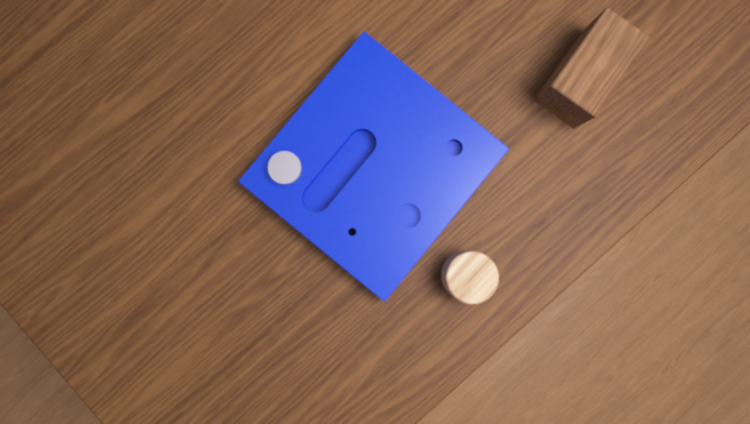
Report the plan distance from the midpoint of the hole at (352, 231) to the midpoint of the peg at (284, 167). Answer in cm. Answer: 7.8
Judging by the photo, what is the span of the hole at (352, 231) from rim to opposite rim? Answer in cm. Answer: 0.7
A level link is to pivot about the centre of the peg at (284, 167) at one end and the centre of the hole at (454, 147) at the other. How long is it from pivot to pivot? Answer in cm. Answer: 14.4
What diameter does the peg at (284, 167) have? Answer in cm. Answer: 2.8
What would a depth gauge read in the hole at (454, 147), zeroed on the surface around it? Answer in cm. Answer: 0.9
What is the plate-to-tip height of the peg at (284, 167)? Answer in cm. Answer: 0.8
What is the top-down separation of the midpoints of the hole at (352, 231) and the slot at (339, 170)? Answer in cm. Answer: 5.3
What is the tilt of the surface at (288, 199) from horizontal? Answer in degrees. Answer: 0
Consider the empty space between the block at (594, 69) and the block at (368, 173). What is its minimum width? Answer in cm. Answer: 5.3
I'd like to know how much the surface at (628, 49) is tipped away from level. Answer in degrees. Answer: 0
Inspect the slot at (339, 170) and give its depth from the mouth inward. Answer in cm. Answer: 1.2
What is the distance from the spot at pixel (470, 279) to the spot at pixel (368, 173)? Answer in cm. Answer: 12.3
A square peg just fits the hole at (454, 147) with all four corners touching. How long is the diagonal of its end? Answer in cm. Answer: 1.5
